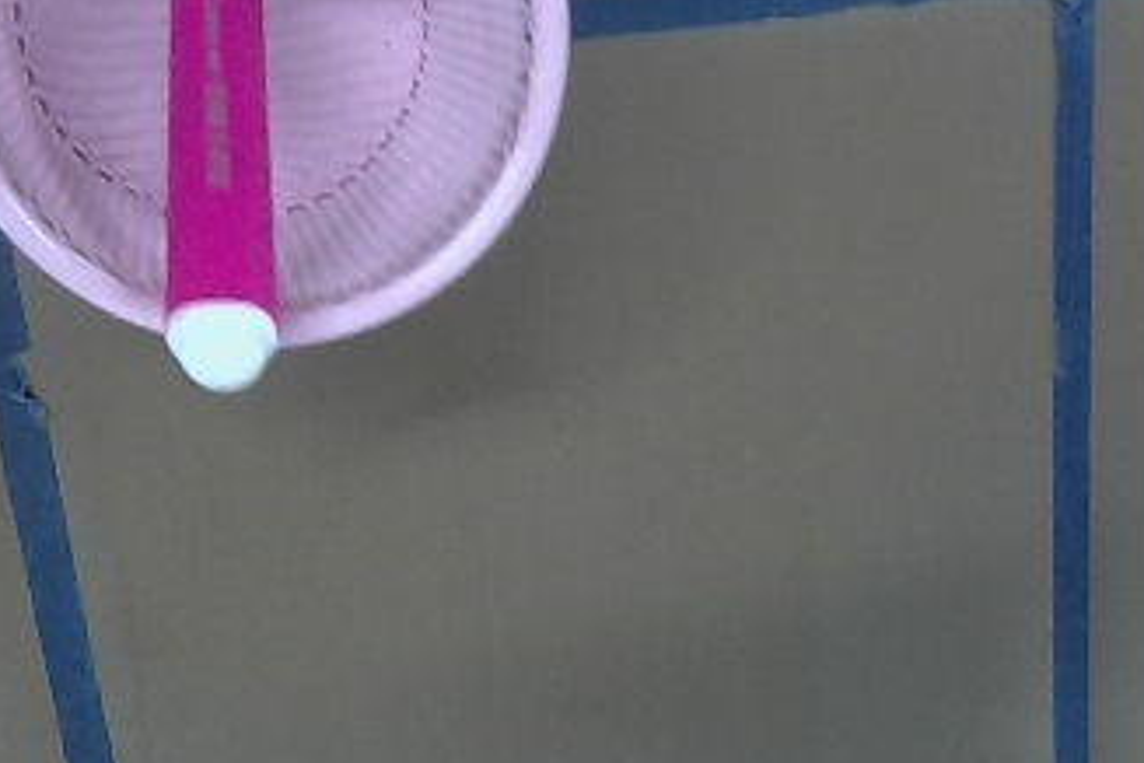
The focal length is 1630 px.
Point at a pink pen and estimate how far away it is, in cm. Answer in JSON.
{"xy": [222, 295], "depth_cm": 22.4}
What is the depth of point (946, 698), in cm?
40.8
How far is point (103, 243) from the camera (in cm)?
25.2
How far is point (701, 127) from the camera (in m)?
0.35
